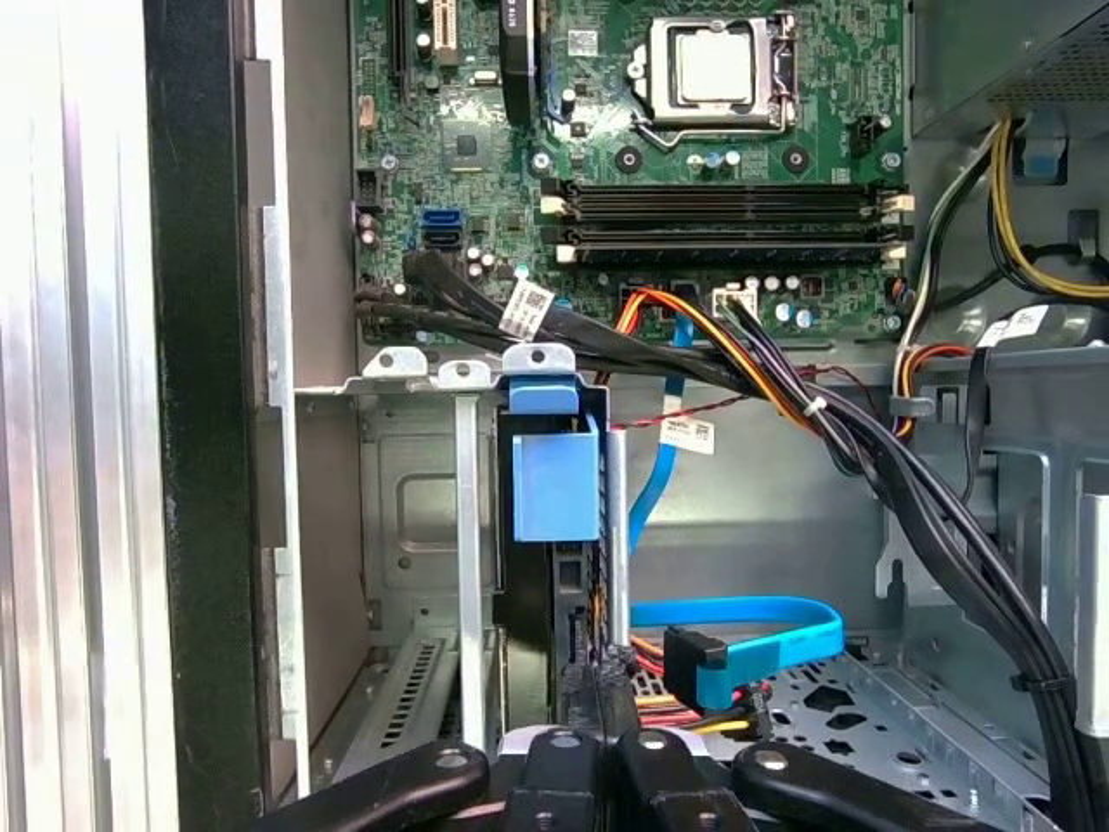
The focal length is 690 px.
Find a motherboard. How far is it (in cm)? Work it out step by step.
Position in the image: (591, 148)
Edges: (357, 172), (903, 172)
Size in the image = 903 - 357 = 546 px
Physical size ≈ 24.0 cm
Distance = focal length × physical size / size in the image = 690 × 24.0 / 546 = 30.3 cm
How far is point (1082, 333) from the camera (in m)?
0.293
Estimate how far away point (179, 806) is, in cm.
14.9
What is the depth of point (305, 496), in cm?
23.5
